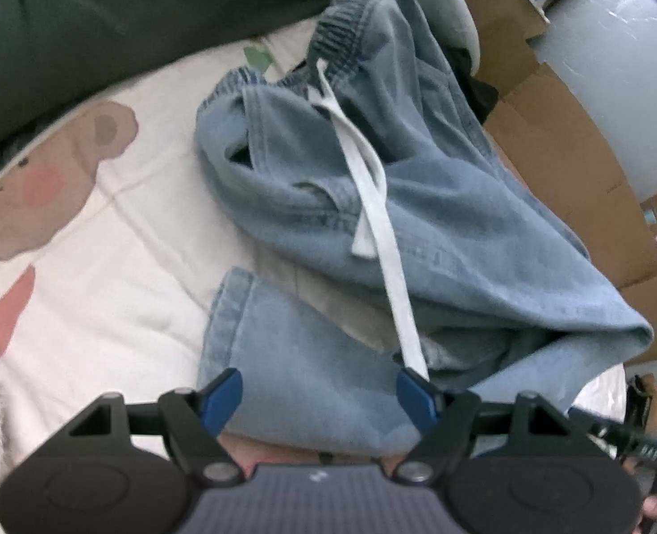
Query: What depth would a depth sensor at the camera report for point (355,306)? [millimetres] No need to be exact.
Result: 273 millimetres
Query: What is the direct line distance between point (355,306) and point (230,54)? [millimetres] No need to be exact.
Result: 313 millimetres
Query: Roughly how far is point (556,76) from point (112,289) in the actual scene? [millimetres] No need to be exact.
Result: 793 millimetres
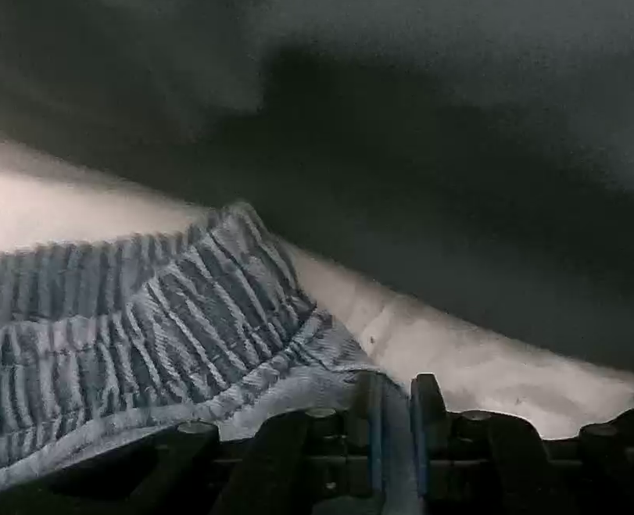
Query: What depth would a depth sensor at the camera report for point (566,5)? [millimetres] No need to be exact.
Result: 96 millimetres
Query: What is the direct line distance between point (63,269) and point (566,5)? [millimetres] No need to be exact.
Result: 159 millimetres
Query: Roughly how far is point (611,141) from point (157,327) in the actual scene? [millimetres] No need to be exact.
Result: 124 millimetres
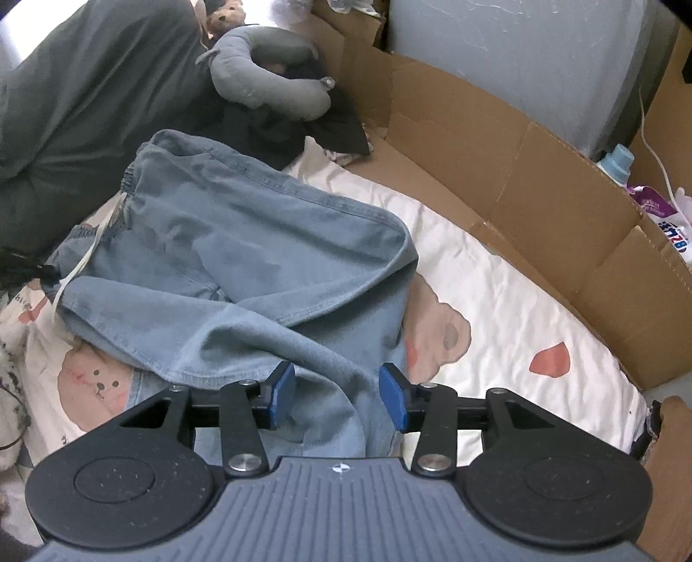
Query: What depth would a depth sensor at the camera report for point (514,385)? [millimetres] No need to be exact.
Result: 384 millimetres
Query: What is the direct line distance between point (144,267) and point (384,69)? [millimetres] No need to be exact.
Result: 571 millimetres
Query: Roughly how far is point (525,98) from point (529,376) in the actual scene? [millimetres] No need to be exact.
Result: 427 millimetres
